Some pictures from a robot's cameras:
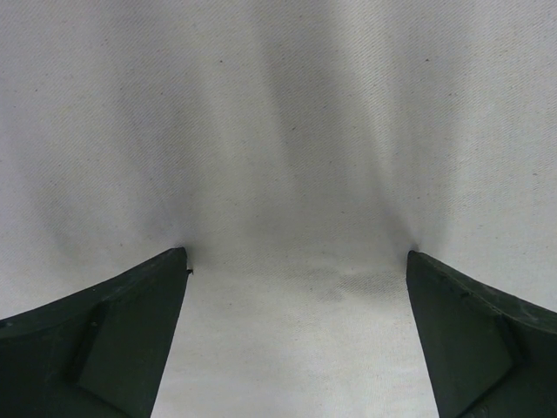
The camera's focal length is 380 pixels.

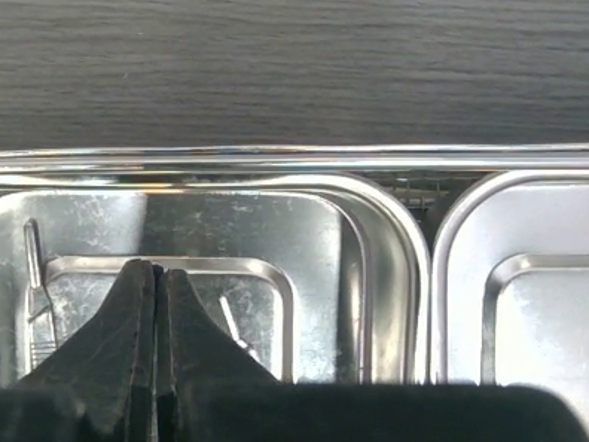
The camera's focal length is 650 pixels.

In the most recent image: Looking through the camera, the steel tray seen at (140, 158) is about 16.1 cm away.
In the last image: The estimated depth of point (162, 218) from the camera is 22.4 cm.
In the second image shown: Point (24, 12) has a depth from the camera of 21.9 cm.
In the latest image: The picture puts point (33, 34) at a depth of 22.0 cm.
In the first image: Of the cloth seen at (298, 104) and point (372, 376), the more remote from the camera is point (372, 376).
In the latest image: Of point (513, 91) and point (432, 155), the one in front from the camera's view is point (432, 155).
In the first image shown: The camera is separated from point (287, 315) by 16.3 cm.
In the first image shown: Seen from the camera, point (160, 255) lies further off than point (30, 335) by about 6.8 cm.
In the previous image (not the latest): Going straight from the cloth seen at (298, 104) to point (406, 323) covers 10.6 cm.
